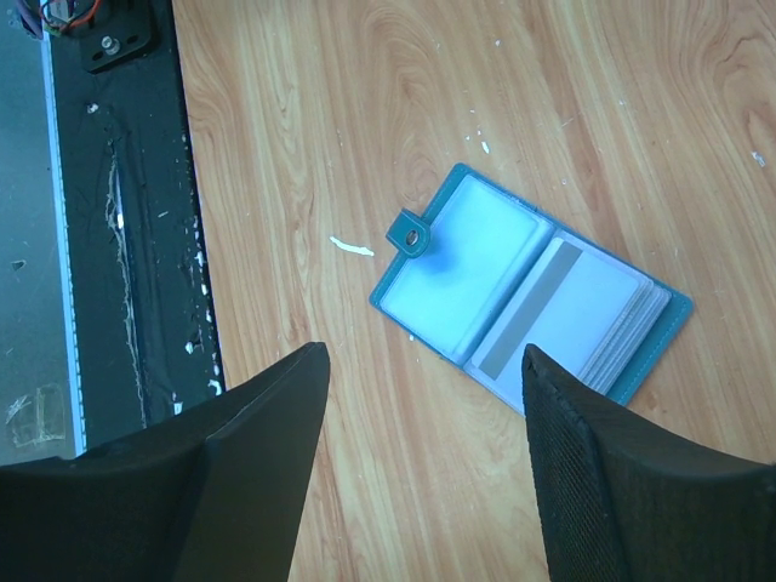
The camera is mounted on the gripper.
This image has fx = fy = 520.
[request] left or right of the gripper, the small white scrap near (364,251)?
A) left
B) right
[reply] A
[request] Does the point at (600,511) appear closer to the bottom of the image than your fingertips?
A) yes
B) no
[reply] A
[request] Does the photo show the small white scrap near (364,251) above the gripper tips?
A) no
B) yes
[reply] B
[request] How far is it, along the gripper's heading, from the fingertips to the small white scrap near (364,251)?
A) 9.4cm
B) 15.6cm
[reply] B
